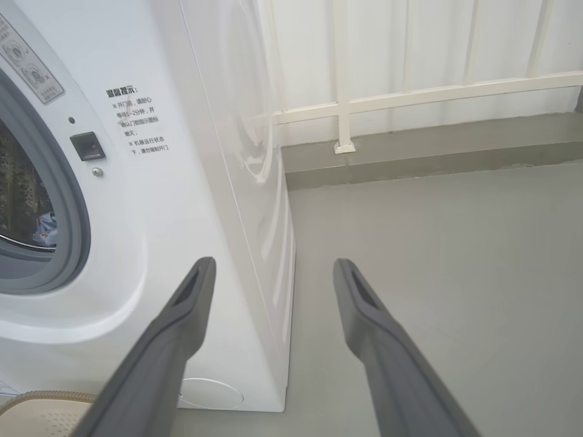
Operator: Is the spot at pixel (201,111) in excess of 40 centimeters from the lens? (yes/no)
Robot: no
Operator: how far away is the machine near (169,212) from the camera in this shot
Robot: 23.0 centimeters
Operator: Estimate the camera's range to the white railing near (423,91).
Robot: 93.1 centimeters
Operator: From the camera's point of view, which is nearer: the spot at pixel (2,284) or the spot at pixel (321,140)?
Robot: the spot at pixel (2,284)
